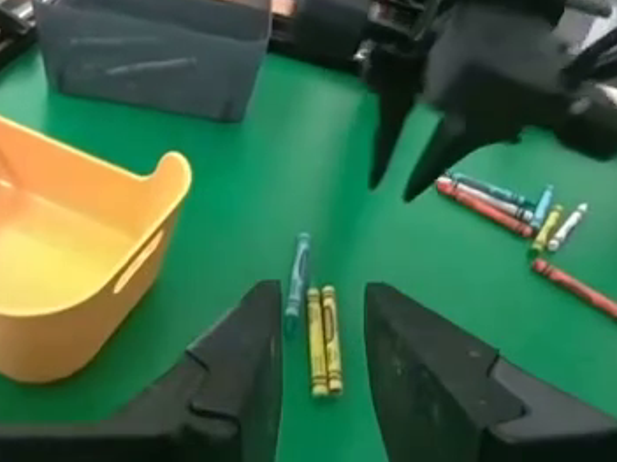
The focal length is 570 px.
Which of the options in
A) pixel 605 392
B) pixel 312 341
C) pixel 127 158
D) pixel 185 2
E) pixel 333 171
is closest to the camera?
pixel 312 341

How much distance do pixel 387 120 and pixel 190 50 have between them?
201 millimetres

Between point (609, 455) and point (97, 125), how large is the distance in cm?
47.4

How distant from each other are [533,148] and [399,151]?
16.0cm

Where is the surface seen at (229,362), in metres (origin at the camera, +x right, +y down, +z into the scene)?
(-0.010, 0.016, 0.071)

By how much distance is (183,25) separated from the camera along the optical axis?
0.550 metres

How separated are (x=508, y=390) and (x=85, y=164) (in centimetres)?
33.0

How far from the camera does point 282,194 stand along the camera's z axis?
452 millimetres

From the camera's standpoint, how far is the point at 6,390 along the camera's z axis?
0.284 m

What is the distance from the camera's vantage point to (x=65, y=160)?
35.2 centimetres

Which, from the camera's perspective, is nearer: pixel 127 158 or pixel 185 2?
pixel 127 158

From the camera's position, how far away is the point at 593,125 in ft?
0.981

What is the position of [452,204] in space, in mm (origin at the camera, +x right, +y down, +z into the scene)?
(123, -23, 497)

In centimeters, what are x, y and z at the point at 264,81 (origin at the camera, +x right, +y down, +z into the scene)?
(-4.6, -15.3, 57.5)

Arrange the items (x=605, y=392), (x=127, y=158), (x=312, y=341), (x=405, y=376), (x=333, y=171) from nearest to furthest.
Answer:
(x=405, y=376)
(x=312, y=341)
(x=605, y=392)
(x=127, y=158)
(x=333, y=171)

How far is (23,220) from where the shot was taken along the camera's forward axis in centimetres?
36.1

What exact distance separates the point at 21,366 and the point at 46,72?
0.296 metres

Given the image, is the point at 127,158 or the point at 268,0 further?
the point at 268,0

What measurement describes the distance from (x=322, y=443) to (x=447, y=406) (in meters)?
0.257

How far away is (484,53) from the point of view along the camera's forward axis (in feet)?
0.783

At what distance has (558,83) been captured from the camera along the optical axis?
243 mm

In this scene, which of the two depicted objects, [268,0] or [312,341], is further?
[268,0]

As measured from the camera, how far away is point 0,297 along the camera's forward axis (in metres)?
0.317
